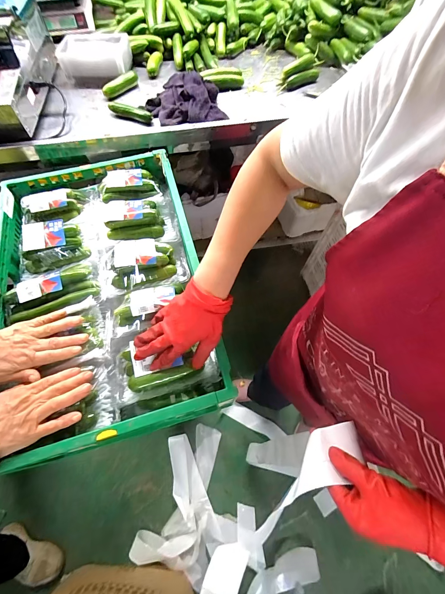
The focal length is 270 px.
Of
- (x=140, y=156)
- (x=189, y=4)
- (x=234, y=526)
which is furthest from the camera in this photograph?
(x=234, y=526)

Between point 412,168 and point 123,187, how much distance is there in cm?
58.3

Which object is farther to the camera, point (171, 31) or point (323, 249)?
point (323, 249)

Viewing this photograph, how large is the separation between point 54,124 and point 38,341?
662mm

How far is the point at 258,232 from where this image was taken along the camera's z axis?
0.395 metres

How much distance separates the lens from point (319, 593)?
97.9 centimetres

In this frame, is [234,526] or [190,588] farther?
[234,526]

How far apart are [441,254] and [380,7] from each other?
105.5 centimetres

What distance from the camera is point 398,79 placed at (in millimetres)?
187

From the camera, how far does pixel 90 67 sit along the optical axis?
75.7 cm

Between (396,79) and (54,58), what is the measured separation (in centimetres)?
112.3

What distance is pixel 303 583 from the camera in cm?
99.1

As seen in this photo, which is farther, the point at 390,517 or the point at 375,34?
the point at 375,34

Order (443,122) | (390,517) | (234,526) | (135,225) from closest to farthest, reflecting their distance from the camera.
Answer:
(443,122) → (390,517) → (135,225) → (234,526)

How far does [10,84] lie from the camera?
62.6 cm

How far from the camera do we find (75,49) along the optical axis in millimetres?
731

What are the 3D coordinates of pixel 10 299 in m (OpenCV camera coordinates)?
(-0.413, 0.002, 0.498)

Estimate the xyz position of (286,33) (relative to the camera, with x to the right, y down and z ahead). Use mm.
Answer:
(198, -834, 817)

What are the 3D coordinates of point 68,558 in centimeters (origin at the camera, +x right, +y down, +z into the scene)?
(-54.1, 90.0, 96.3)

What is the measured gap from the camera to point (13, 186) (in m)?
0.613

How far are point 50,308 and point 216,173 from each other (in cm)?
78.7

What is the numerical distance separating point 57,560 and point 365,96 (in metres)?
1.452

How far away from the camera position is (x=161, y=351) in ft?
1.435
